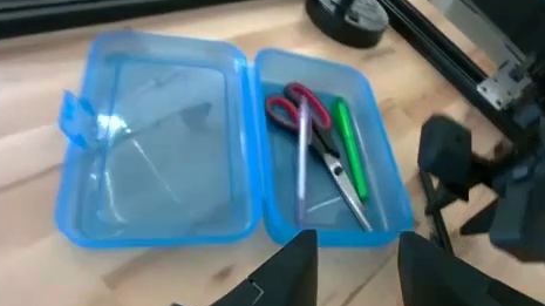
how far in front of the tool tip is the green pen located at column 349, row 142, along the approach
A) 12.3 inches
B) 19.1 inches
A
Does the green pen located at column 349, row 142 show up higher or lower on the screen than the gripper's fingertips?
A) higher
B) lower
A
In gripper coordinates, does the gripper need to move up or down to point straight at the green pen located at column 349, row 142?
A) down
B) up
A
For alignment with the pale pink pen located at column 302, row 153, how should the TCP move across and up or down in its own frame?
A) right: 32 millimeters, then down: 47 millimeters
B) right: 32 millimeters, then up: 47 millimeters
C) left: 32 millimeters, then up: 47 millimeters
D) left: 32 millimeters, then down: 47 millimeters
D
